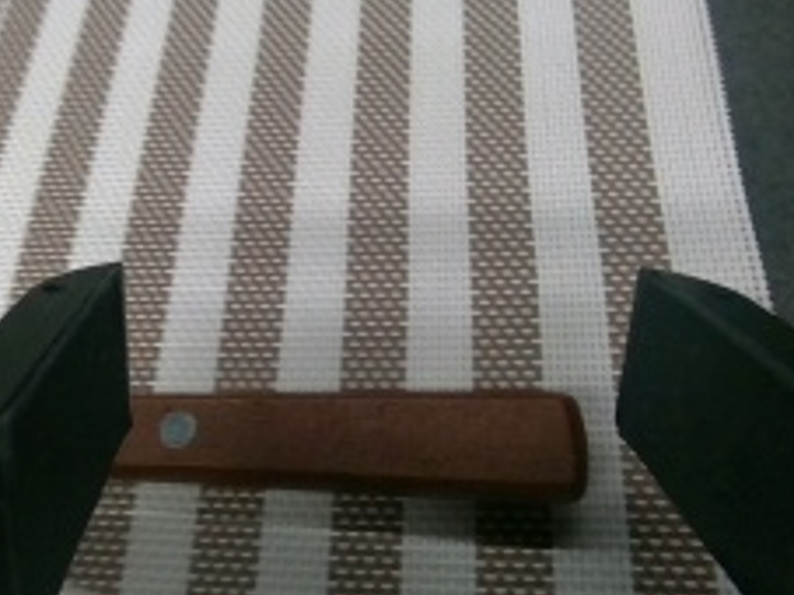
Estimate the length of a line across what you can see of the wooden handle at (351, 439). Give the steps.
Real size ≈ 1.4 cm
Endpoints: (351, 393), (351, 488)
Apparent size = 488 − 393 = 95 px
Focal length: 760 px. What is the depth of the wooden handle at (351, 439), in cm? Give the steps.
Depth = focal length × real size / apparent size = 760 × 1.4 / 95 = 11.2 cm
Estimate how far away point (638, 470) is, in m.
0.12
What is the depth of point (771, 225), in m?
0.91
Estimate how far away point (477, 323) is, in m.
0.14
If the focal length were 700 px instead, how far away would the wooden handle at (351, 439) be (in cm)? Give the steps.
Depth = focal length × real size / apparent size = 700 × 1.4 / 95 = 10.3 cm
